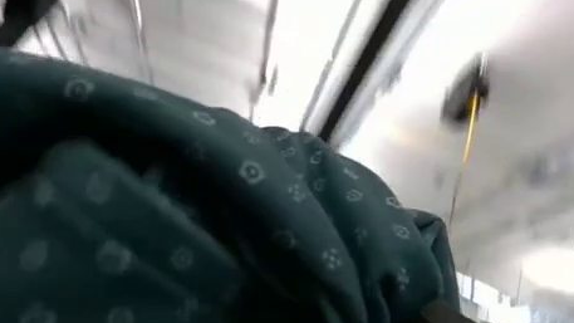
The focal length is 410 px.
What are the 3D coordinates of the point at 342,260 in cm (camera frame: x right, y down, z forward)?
(1.1, 1.9, 7.7)

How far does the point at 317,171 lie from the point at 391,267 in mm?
28

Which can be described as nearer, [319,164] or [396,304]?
[396,304]

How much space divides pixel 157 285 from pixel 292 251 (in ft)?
0.085

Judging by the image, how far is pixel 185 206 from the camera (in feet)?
0.275

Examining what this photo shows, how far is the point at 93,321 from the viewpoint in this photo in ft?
0.237

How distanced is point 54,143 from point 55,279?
0.029m

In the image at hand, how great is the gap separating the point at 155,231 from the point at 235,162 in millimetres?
20

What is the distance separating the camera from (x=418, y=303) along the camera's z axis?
6.8 centimetres

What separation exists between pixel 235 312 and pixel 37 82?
0.195 feet

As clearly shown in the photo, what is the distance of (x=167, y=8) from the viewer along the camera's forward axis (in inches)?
87.29

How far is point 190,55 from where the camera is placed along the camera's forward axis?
97.68 inches

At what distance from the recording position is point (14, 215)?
77 millimetres

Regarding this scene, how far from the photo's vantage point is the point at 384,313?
0.217 feet

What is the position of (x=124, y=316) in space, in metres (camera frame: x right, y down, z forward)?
(-0.029, 0.028, 0.073)

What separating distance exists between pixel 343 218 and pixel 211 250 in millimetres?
29

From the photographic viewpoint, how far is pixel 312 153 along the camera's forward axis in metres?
0.098

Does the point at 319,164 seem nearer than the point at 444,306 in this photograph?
No

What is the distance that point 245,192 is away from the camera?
8.0 cm

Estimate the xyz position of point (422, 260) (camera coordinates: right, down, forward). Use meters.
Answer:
(0.028, 0.021, 0.082)
